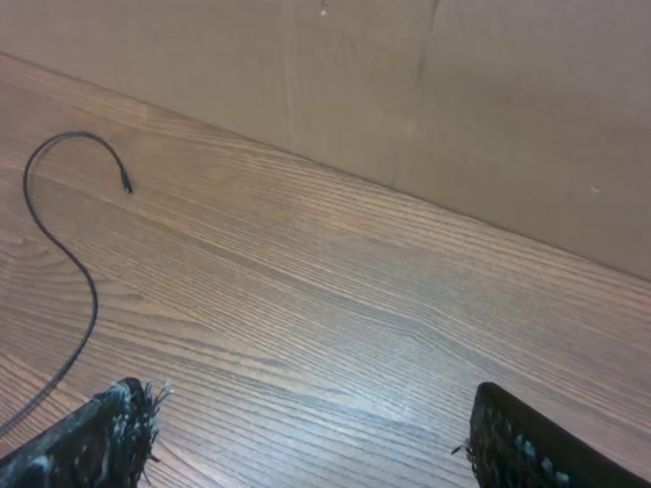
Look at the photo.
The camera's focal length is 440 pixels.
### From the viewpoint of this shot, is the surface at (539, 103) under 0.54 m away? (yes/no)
yes

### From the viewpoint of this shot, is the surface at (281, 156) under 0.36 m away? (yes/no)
no

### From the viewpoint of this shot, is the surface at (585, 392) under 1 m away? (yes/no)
yes

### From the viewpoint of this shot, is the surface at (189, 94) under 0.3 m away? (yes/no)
no

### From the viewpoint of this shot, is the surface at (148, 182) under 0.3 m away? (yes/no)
no

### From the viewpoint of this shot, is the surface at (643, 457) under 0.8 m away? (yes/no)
yes

